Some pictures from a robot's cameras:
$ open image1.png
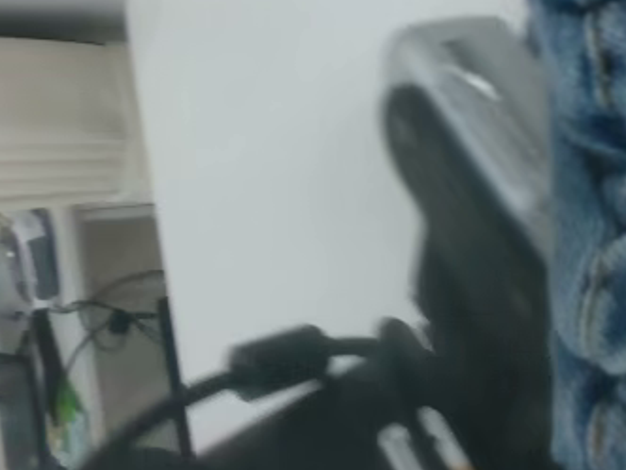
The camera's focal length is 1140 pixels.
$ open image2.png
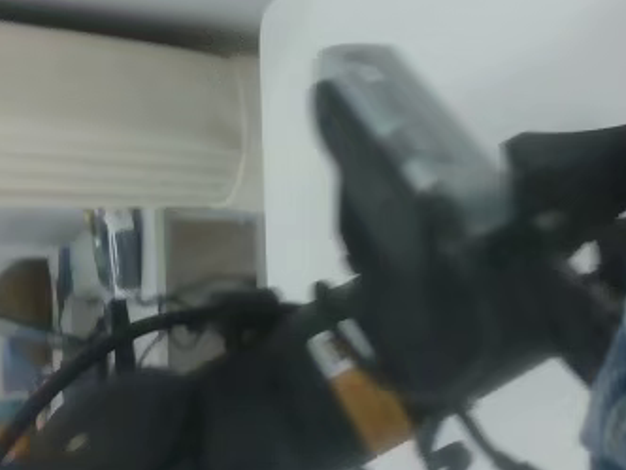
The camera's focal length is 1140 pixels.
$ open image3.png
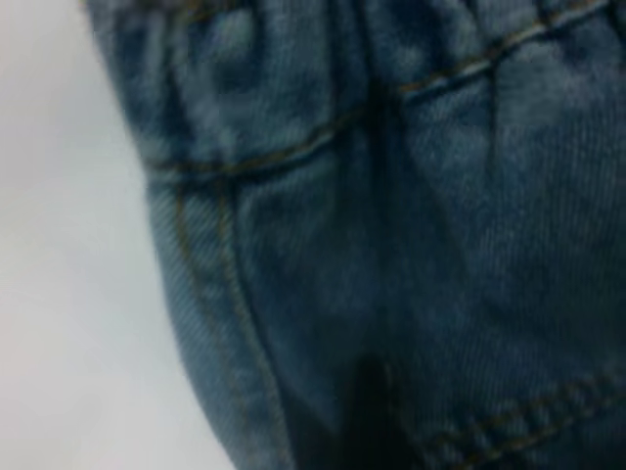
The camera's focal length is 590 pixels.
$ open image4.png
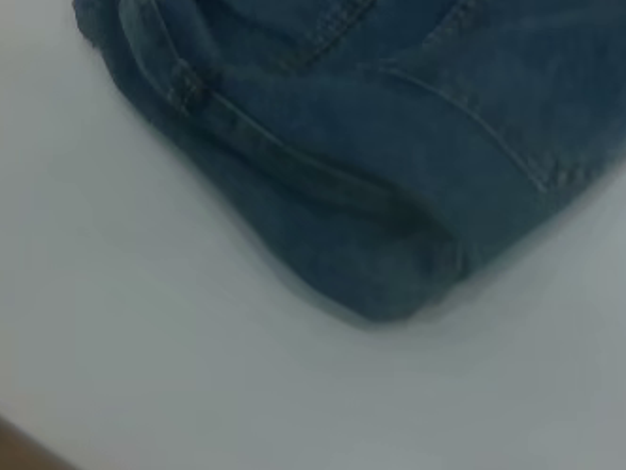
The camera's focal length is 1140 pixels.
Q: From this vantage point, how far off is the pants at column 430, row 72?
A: 0.499 m
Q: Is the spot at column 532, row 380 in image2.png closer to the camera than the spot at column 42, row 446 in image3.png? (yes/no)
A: no
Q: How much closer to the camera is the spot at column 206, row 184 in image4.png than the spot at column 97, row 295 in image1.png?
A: 1.266 m
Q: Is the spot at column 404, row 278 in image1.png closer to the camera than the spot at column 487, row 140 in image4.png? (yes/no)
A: no
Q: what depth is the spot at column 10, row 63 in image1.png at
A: 1.003 m
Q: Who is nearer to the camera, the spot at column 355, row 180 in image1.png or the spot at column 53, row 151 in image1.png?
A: the spot at column 355, row 180 in image1.png
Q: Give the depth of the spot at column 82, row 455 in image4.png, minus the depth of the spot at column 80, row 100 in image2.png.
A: -0.510 m
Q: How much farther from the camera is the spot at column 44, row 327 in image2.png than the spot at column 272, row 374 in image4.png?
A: 2.011 m
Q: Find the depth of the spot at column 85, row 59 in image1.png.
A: 1.045 m
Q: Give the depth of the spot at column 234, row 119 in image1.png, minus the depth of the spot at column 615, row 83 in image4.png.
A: 0.265 m
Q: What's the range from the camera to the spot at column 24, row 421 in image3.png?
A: 0.186 m
